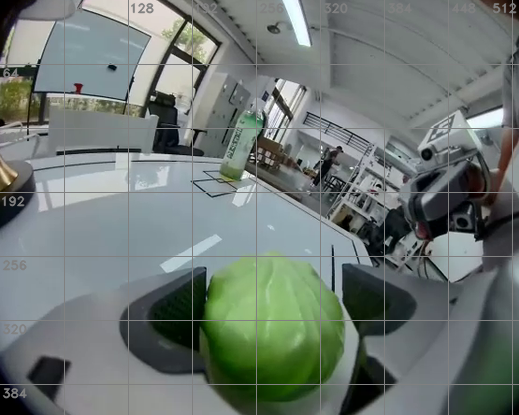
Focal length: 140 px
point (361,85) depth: 1.67 m.
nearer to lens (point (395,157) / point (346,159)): Point (395,157).
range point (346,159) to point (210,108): 4.87 m.
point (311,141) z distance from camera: 4.88 m.
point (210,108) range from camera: 2.14 m.
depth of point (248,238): 0.20 m.
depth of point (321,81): 2.12 m.
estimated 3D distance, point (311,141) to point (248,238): 5.70 m.
